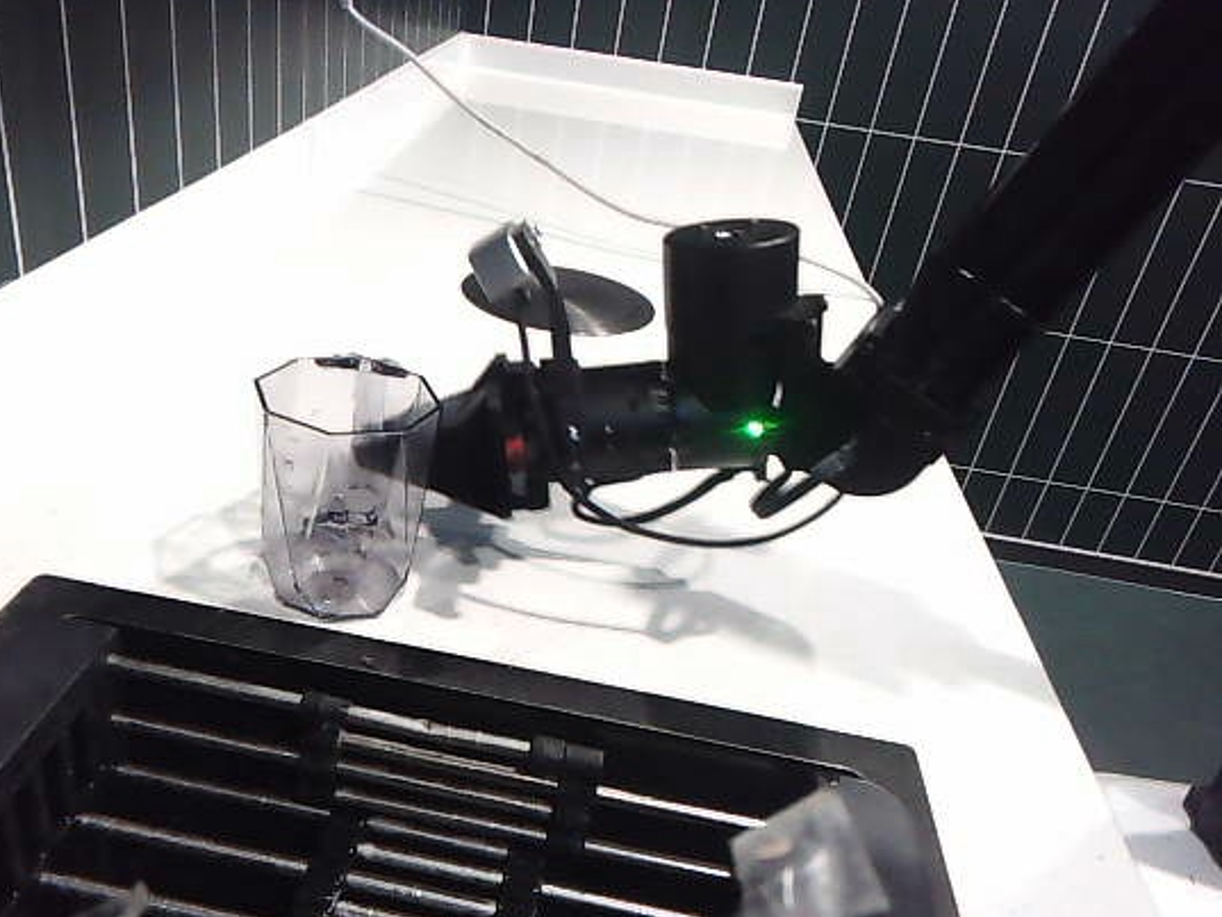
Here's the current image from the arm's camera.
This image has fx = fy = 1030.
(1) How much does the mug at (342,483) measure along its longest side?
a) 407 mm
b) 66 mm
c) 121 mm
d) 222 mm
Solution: c)
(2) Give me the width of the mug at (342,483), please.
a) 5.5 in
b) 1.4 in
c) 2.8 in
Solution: c)
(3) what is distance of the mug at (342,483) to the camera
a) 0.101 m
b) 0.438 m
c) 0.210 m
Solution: b)
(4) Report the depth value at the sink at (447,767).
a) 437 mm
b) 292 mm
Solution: a)
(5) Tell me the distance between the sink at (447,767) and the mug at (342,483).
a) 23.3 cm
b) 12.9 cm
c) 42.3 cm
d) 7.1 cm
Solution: b)
